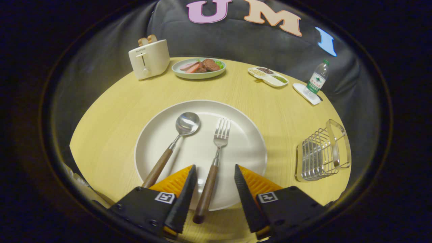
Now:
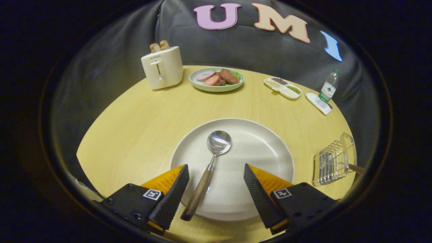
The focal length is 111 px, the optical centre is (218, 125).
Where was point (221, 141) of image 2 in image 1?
[189, 122]
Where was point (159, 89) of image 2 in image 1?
[144, 79]
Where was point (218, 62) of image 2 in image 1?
[206, 53]
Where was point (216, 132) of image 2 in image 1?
[185, 113]
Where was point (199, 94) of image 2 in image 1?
[181, 82]
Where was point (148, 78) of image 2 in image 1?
[134, 69]
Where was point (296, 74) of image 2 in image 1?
[285, 65]
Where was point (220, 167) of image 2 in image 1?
[186, 148]
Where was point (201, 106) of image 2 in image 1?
[179, 93]
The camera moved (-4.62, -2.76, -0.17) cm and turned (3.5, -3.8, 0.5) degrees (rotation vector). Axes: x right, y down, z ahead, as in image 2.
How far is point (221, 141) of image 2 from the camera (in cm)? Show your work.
In image 1: (189, 122)
Lens distortion: small
Corrected for the turn = (189, 122) rotated by (-3.5, 3.8, -0.5) degrees = (197, 129)
Parallax in x = 197 − 221 = -24 px
Pixels from centre = 197 − 218 = -21 px
Depth = (focal length × move right − pixels from centre × move ahead) / parallax = (111 × (-4.62) − (-21) × (-0.17)) / (-24) = (-512.82 − 3.57) / (-24) = -516.39 / (-24) = 21.5 cm
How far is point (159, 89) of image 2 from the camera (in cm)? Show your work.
In image 1: (144, 79)
Lens distortion: too large to triangulate
Estimated depth ≈ 38.3 cm
